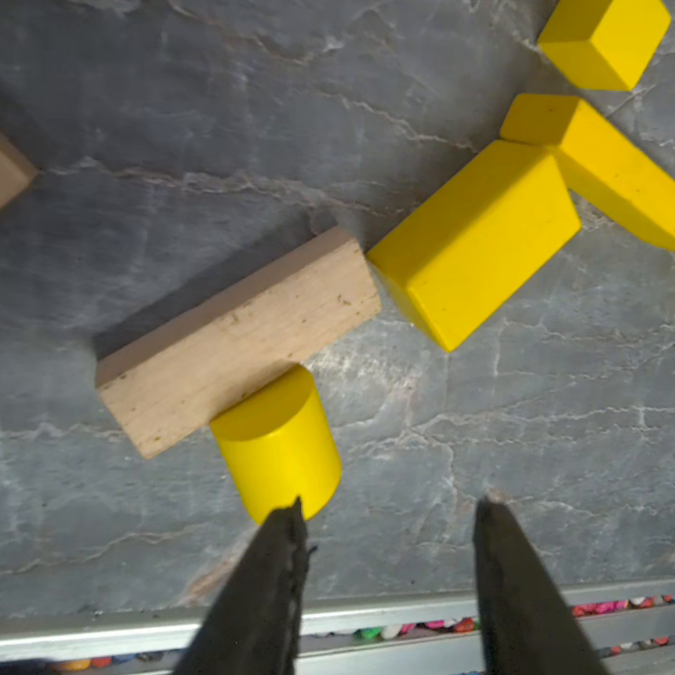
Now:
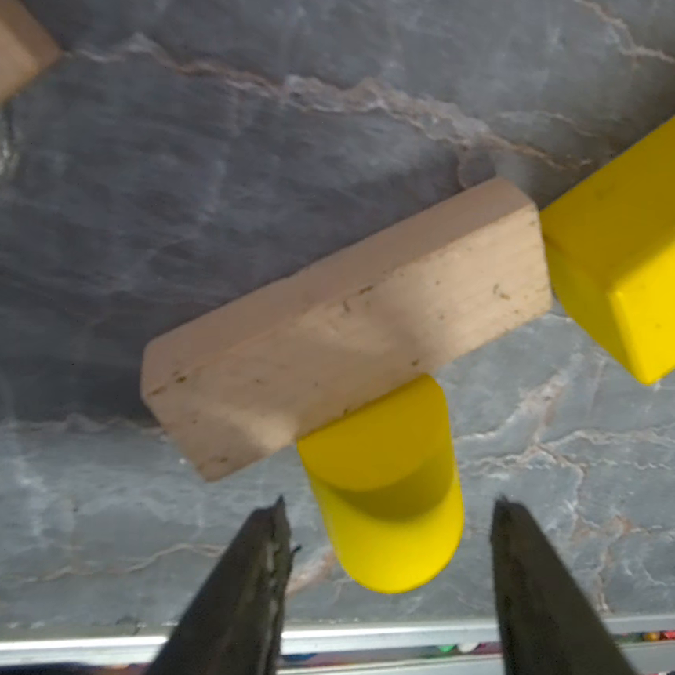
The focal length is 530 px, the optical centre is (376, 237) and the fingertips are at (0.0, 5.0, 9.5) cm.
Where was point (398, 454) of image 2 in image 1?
[283, 428]
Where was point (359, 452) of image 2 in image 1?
[255, 429]
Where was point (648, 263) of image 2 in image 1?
[427, 266]
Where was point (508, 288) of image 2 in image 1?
[348, 296]
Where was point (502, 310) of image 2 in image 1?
[347, 312]
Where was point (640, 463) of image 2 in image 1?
[498, 440]
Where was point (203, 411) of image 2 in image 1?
[139, 400]
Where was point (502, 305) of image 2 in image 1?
[346, 309]
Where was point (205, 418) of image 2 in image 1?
[141, 405]
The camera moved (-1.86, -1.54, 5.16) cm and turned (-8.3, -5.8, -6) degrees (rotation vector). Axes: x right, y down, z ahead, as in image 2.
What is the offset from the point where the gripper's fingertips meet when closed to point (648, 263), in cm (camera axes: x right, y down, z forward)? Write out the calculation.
In image 1: (427, 266)
Lens distortion: small
Corrected for the turn = (427, 266) rotated by (8.3, 5.8, 6) degrees = (483, 197)
Parallax in x = 483 − 648 = -165 px
Pixels from centre = 483 − 376 = 107 px
Depth = (focal length × move right − pixels from centre × move ahead) / parallax = (530 × (-1.86) − 107 × 5.16) / (-165) = (-985.8 − 552.12) / (-165) = -1537.92 / (-165) = 9.3 cm
Right of the camera = (x − centre x) × depth / focal length = (648 − 376) × 9.3 / 530 = 4.8 cm
Down from the camera = (y − centre y) × depth / focal length = (263 − 237) × 9.3 / 530 = 0.5 cm
Offset = (right, down, depth) − fingertips = (4.8, 0.5, 9.3) − (0.0, 5.0, 9.5) = (4.8, -4.5, -0.2) cm
Would closing now pinch that exact spot? no
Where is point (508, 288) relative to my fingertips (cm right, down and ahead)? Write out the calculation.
In image 1: (348, 296)
Lens distortion: small
Corrected for the turn = (348, 296) rotated by (8.3, 5.8, 6) degrees = (400, 219)
Parallax in x = 400 − 508 = -108 px
Pixels from centre = 400 − 376 = 24 px
Depth = (focal length × move right − pixels from centre × move ahead) / parallax = (530 × (-1.86) − 24 × 5.16) / (-108) = (-985.8 − 123.84) / (-108) = -1109.64 / (-108) = 10.3 cm
Right of the camera = (x − centre x) × depth / focal length = (508 − 376) × 10.3 / 530 = 2.6 cm
Down from the camera = (y − centre y) × depth / focal length = (288 − 237) × 10.3 / 530 = 1.0 cm
Offset = (right, down, depth) − fingertips = (2.6, 1.0, 10.3) − (0.0, 5.0, 9.5) = (2.6, -4.0, 0.8) cm
Would closing now pinch that exact spot? no
